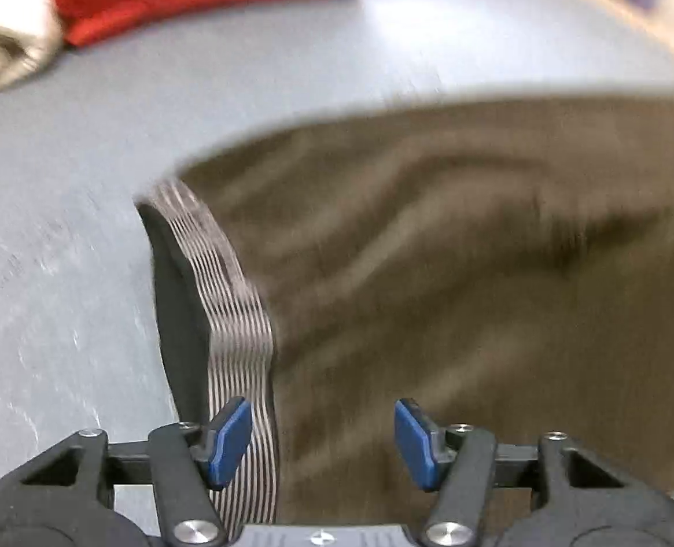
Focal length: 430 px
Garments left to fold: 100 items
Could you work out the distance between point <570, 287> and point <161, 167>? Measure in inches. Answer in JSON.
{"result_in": 14.1}
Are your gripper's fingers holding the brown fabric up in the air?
No, the brown fabric is lying on the surface and isn't held up by my gripper.
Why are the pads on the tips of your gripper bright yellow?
The pads on my gripper's tips are blue, not yellow.
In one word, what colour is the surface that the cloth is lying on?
Grey
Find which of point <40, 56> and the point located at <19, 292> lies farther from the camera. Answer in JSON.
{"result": "point <40, 56>"}
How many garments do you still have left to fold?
I have 100 items left to fold.
